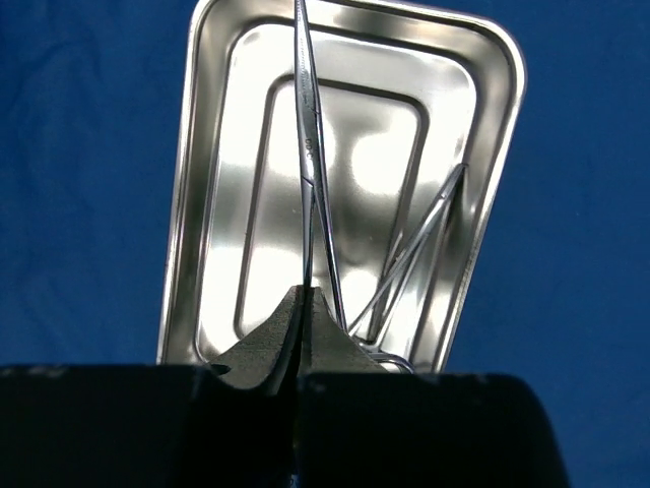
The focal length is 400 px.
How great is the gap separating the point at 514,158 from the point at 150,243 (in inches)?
8.93

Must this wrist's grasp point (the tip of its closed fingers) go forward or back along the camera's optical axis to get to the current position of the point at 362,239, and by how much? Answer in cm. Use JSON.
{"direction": "forward", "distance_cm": 9.6}

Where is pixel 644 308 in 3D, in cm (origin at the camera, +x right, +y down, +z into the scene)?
(20.0, 3.7, 24.6)

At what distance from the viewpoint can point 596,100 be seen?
22.0cm

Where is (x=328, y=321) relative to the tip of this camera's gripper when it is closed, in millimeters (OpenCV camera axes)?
(6, 2, -44)

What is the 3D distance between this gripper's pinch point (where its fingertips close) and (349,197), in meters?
0.104

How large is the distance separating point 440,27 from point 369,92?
0.049 m

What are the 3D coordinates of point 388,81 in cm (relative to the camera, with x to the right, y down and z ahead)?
(3.7, -9.3, 22.2)

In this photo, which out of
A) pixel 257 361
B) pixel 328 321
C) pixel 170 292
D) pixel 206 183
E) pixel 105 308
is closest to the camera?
pixel 257 361

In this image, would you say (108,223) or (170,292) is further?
(108,223)

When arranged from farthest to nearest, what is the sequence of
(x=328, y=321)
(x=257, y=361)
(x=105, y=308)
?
1. (x=105, y=308)
2. (x=328, y=321)
3. (x=257, y=361)

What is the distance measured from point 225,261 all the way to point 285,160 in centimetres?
7.4

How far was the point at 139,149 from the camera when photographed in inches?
9.45

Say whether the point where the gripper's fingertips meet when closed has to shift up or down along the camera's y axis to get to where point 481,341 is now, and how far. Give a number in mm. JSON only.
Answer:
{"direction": "down", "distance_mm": 42}

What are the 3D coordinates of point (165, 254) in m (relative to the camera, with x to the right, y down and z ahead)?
(-0.101, 0.004, 0.255)

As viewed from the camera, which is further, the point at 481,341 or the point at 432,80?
the point at 481,341

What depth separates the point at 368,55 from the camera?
0.219m

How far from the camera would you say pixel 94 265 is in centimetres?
25.9

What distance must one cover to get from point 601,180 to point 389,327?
152 millimetres

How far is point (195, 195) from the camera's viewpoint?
0.231m

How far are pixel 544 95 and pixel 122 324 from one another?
29.7 cm

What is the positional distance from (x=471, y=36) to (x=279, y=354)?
179mm

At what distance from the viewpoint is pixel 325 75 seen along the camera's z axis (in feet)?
0.735

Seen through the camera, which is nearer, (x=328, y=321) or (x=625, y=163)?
(x=328, y=321)

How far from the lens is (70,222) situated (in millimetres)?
253

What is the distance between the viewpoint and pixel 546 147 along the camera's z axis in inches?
8.94

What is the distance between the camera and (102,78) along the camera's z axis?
232 millimetres
